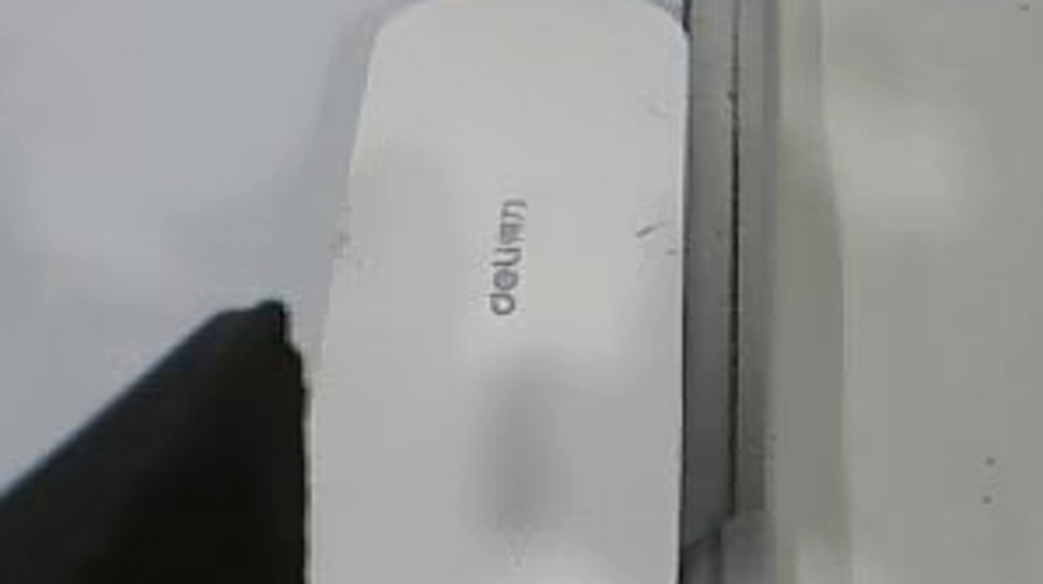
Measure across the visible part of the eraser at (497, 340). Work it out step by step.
Actual span: about 6.1 cm
Edge pixels: (325, 337), (682, 344)
Span in pixels = sqrt((682 - 325)^2 + (344 - 337)^2) = 357 px
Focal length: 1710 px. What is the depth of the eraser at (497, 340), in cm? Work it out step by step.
Depth = focal length * actual span / span in pixels = 1710 * 6.1 / 357 = 29.2 cm
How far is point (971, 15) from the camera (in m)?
0.38
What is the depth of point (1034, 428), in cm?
32.6
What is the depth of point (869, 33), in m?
0.38
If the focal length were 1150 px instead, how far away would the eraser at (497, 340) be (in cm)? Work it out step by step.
Depth = focal length * actual span / span in pixels = 1150 * 6.1 / 357 = 19.6 cm
